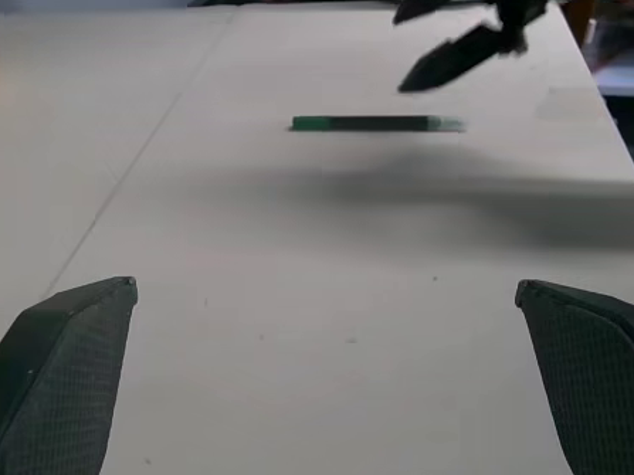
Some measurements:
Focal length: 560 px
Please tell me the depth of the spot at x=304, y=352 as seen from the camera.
289 millimeters.
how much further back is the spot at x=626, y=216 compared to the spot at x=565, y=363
The gap is 278 millimeters.
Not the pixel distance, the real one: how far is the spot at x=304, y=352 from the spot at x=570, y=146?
approx 270 millimeters
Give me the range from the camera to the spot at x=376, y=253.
Somewhere near 344 millimeters.
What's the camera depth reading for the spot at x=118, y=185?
Close to 425 millimeters.
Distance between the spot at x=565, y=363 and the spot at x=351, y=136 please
My estimate is 381 millimeters.
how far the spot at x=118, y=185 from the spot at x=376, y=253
I get 212 millimeters.
